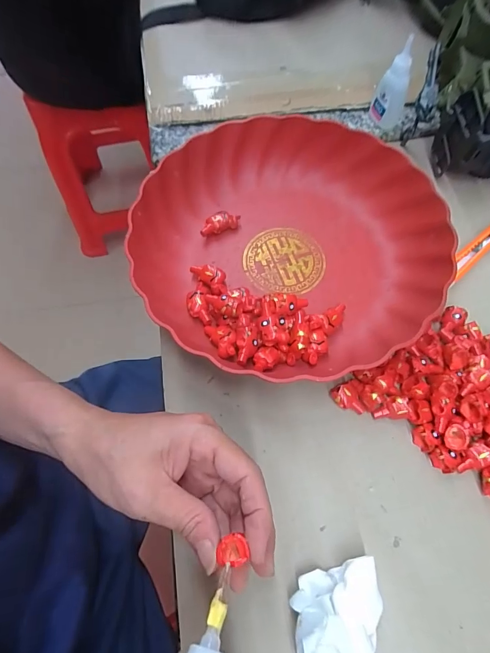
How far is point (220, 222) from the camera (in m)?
0.332
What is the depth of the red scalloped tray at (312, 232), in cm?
30.6
